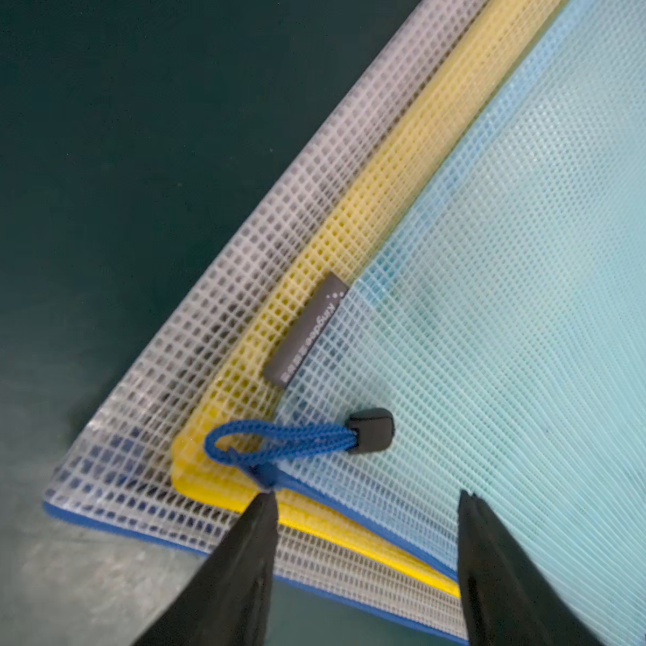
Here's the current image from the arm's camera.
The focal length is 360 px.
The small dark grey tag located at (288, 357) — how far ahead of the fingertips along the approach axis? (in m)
0.025 meters

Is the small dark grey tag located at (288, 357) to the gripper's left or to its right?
left

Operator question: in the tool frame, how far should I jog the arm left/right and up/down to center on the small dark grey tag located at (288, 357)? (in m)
0.024 meters to the left / 0.032 meters up

